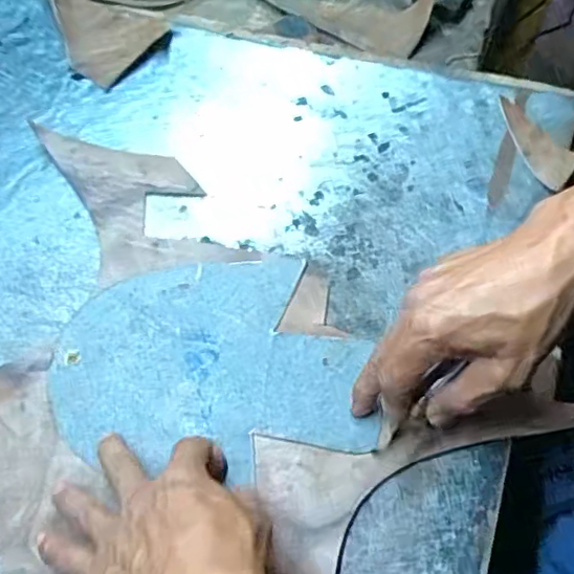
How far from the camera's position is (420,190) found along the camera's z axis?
0.499 m

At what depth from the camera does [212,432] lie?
397mm

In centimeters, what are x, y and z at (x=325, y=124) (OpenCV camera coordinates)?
(3.4, -14.4, 54.1)

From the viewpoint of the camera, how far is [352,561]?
0.359m

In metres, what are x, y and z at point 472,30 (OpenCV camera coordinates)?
(0.200, -0.275, 0.658)

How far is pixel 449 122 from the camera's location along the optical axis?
53.2cm

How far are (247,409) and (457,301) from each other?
0.159m

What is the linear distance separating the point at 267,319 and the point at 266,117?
0.680 ft

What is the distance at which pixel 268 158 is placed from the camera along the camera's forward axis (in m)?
0.524

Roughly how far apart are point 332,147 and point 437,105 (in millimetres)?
104

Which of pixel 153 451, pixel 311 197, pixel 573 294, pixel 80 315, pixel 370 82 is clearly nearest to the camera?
pixel 573 294

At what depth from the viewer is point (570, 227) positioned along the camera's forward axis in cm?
31.1

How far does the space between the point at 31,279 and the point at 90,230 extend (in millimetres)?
58

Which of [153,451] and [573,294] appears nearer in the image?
[573,294]

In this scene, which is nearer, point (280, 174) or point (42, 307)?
point (42, 307)

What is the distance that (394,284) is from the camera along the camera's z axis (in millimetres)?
456

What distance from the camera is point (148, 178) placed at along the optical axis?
1.676ft

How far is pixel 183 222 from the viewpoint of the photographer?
489mm

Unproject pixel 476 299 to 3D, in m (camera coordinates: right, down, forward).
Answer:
(0.099, 0.006, 0.320)

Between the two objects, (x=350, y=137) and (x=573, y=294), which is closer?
(x=573, y=294)

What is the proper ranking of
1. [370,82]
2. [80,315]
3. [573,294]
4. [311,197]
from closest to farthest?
[573,294]
[80,315]
[311,197]
[370,82]

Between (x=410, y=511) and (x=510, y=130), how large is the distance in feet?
1.069

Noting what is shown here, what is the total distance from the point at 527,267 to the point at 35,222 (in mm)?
374
